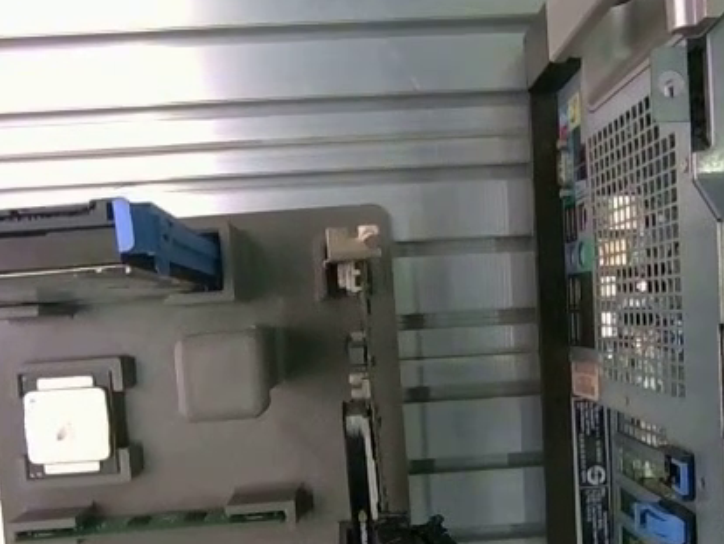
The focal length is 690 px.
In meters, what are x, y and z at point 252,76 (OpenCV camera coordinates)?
(-0.059, -0.105, 0.383)

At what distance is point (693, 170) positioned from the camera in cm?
22.6

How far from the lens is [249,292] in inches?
14.42

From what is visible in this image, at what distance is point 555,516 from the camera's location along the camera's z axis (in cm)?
35.4

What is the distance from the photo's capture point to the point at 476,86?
0.382m

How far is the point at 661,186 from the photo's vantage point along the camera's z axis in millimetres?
250

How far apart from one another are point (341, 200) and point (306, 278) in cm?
4.7

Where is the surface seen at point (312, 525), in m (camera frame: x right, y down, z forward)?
(-0.027, 0.137, 0.361)

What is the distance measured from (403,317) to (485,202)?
77 millimetres

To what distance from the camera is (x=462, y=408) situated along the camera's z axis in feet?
1.224

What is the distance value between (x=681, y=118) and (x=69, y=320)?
30.3cm

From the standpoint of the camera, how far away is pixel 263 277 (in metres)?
0.370

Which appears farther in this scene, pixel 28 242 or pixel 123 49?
pixel 123 49

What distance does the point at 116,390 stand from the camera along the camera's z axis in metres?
0.355

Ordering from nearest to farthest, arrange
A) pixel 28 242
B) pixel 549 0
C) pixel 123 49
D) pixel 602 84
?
pixel 28 242
pixel 602 84
pixel 549 0
pixel 123 49

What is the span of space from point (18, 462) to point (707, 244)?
33.6 cm

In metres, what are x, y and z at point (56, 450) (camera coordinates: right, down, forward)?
(-0.156, 0.091, 0.347)

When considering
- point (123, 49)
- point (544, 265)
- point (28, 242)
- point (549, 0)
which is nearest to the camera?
point (28, 242)

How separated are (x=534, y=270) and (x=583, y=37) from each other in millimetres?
123

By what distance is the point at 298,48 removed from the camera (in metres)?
0.384

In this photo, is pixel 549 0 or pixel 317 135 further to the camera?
pixel 317 135
